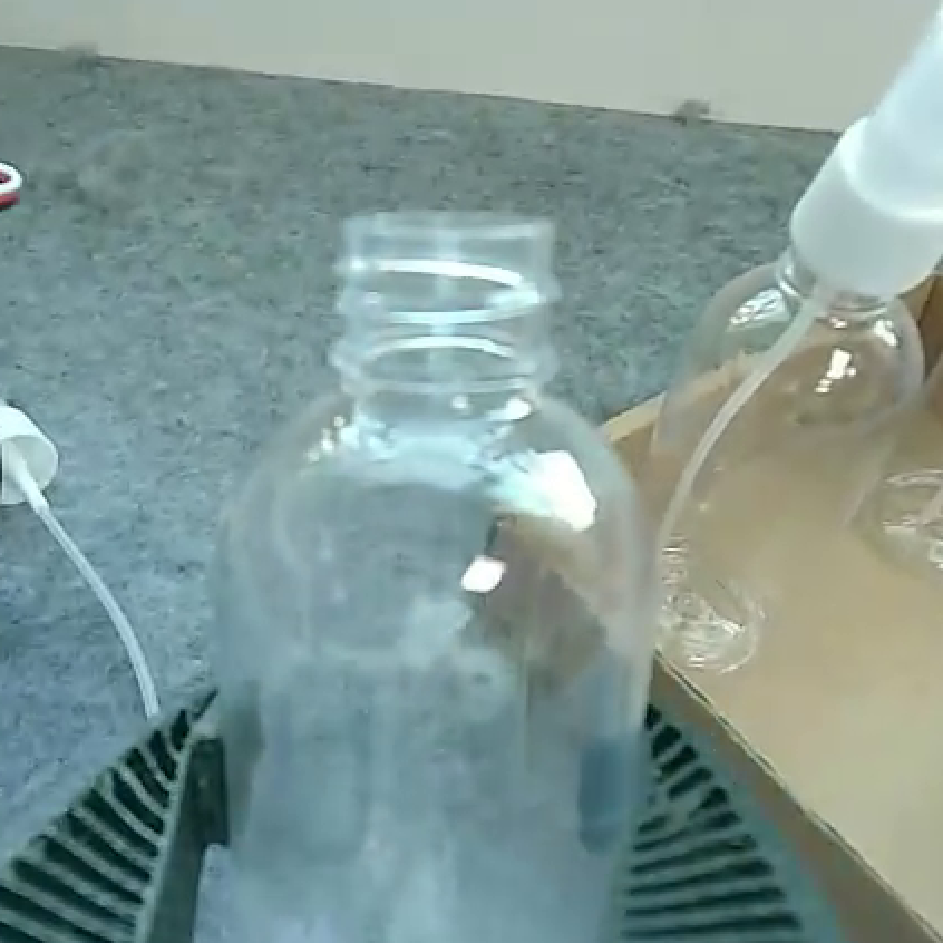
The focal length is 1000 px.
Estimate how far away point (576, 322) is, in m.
0.33
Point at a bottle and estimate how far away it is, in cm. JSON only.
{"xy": [801, 362], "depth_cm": 17.2}
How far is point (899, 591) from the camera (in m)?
0.25
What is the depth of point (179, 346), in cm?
32.5
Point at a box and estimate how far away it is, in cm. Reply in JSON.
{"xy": [881, 727], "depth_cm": 22.6}
